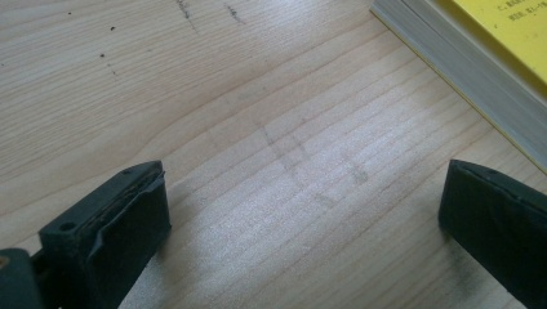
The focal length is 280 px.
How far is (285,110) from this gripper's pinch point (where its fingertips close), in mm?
27

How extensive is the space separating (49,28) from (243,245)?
14.4 cm

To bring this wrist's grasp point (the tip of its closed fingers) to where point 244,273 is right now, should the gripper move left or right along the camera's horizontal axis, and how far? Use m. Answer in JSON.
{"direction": "left", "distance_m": 0.019}

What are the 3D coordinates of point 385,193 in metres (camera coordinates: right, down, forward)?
(0.040, 0.014, 0.101)

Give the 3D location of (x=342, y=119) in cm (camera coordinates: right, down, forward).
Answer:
(2.8, -1.5, 11.4)

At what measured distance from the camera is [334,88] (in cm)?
12.1

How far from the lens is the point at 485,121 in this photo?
0.374 ft

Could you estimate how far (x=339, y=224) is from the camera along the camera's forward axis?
9.7 centimetres

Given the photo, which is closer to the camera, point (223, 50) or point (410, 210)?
point (410, 210)

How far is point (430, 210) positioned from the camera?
9.9 centimetres

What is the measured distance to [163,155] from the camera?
0.108 metres

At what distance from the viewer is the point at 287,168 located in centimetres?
10.6

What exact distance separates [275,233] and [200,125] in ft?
0.172

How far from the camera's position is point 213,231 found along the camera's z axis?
0.316 ft

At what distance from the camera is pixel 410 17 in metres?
0.122

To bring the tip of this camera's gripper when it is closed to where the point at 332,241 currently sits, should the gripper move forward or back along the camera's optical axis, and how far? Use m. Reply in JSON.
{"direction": "back", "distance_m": 0.019}

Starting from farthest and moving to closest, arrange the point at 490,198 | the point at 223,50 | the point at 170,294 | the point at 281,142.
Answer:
the point at 223,50
the point at 281,142
the point at 170,294
the point at 490,198

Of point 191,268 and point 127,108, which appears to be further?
point 127,108

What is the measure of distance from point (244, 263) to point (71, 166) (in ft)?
0.252

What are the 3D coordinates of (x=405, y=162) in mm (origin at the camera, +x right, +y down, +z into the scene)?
(50, 3, 106)

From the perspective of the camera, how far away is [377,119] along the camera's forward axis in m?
0.114

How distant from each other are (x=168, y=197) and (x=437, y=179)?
0.327 feet

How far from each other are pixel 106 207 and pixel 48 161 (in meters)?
0.070

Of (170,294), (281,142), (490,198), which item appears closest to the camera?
(490,198)

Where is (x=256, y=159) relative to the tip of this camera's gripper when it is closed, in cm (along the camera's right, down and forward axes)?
(-1.6, -0.6, -0.6)

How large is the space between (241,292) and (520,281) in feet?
0.237
